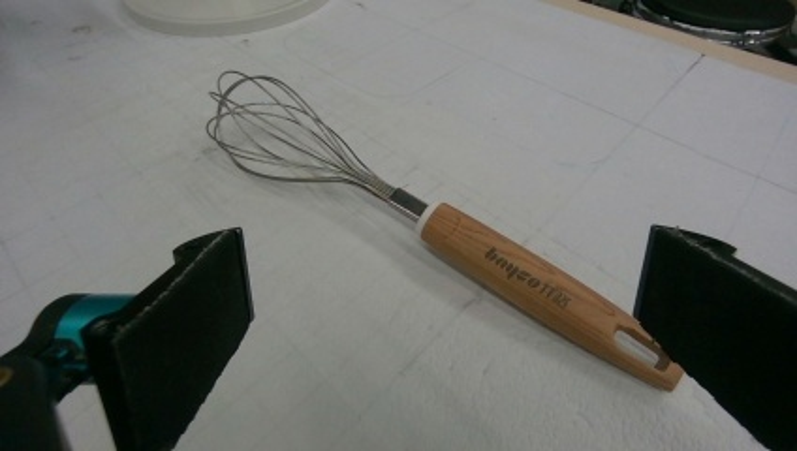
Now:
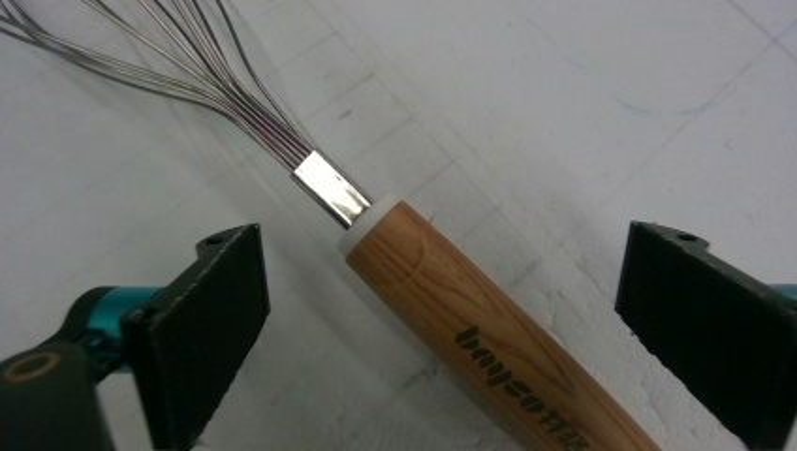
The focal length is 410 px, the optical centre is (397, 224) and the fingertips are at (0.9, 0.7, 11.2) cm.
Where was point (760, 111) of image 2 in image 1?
[640, 157]
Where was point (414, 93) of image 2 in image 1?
[440, 172]
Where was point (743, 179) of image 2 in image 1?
[640, 189]
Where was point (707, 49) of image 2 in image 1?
[600, 133]
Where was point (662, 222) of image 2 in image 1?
[598, 214]
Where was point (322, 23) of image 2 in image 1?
[386, 149]
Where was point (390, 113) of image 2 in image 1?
[429, 183]
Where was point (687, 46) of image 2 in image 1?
[587, 133]
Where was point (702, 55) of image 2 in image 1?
[597, 136]
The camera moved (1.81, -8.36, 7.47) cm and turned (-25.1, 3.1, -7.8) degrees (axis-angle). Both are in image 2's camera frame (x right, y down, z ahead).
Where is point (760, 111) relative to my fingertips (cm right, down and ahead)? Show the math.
Same point in image 1: (640, 157)
Lens distortion: small
Corrected for the turn = (640, 157) rotated by (25.1, -3.1, 7.8) degrees = (669, -9)
Shift in y = -9 - 111 = -120 px
Pixels from centre = -9 - 224 = -233 px
Depth = (focal length × move down - pixels from centre × move ahead) / shift = (410 × (-8.36) - (-233) × 7.47) / (-120) = (-3427.6 - (-1740.51)) / (-120) = -1687.09 / (-120) = 14.1 cm
Right of the camera = (x - centre x) × depth / focal length = (760 - 397) × 14.1 / 410 = 12.5 cm
Down from the camera = (y - centre y) × depth / focal length = (111 - 224) × 14.1 / 410 = -3.9 cm
From the fingertips = (right, down, depth) - fingertips = (12.5, -3.9, 14.1) - (0.9, 0.7, 11.2) = (11.6, -4.6, 2.9) cm
Between the fingers? no
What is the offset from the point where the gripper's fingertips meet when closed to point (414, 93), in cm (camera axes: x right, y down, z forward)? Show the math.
Same point in image 1: (440, 172)
Lens distortion: small
Corrected for the turn = (440, 172) rotated by (25.1, -3.1, 7.8) degrees = (444, -28)
Shift in y = -28 - 93 = -121 px
Pixels from centre = -28 - 224 = -252 px
Depth = (focal length × move down - pixels from centre × move ahead) / shift = (410 × (-8.36) - (-252) × 7.47) / (-121) = (-3427.6 - (-1882.44)) / (-121) = -1545.16 / (-121) = 12.8 cm
Right of the camera = (x - centre x) × depth / focal length = (414 - 397) × 12.8 / 410 = 0.5 cm
Down from the camera = (y - centre y) × depth / focal length = (93 - 224) × 12.8 / 410 = -4.1 cm
From the fingertips = (right, down, depth) - fingertips = (0.5, -4.1, 12.8) - (0.9, 0.7, 11.2) = (-0.4, -4.8, 1.6) cm
Between the fingers? no
